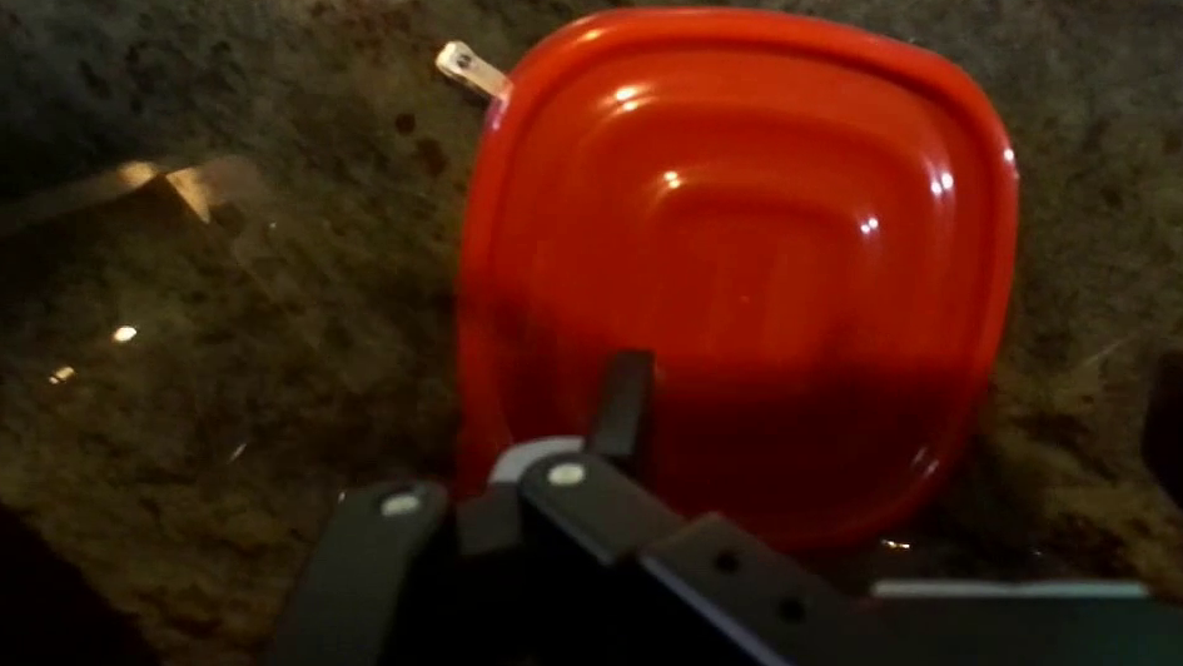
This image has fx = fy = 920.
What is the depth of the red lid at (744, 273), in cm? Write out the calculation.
Physical size ≈ 15.6 cm
Opposite edges: (464, 225), (1003, 319)
Size in pixels = sqrt((1003 - 464)^2 + (319 - 225)^2) = 547 px
Depth = focal length * physical size / size in pixels = 920 * 15.6 / 547 = 26.2 cm
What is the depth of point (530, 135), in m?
0.235
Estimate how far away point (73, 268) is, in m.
0.265
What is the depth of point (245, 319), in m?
0.272
